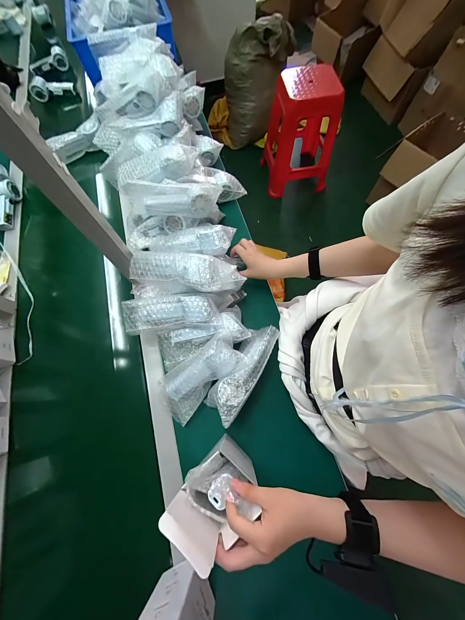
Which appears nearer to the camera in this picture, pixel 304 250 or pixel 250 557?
pixel 250 557

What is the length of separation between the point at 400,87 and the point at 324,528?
232.9cm

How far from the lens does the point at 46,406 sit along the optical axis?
2.066 ft

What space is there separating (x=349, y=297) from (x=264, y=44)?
1709 millimetres

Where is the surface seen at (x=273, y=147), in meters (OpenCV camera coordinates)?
(0.305, -1.201, 1.744)

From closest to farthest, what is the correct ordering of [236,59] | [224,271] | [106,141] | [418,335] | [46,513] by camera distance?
[418,335] → [224,271] → [46,513] → [106,141] → [236,59]

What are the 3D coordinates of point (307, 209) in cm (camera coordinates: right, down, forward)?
(53.3, -72.2, 168.8)

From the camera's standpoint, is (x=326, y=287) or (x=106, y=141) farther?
(x=106, y=141)

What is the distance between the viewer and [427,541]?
0.261 metres

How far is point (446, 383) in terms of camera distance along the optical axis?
0.190 meters

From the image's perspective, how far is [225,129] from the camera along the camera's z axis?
175.7 centimetres

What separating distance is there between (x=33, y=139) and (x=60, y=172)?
1.72 inches

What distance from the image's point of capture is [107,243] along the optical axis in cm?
45.7

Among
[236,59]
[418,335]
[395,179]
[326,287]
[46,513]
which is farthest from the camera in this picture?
[236,59]

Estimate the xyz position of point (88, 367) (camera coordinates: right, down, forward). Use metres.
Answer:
(-0.507, 0.203, 0.829)

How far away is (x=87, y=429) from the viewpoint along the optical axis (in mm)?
740

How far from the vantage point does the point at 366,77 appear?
153.0 cm

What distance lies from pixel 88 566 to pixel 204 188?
0.952 m

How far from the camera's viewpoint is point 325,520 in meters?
0.276

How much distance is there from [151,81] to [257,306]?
59.4 cm

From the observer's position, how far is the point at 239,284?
20.23 inches

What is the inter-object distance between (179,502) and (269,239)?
5.619 ft

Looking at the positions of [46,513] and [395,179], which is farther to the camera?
[395,179]
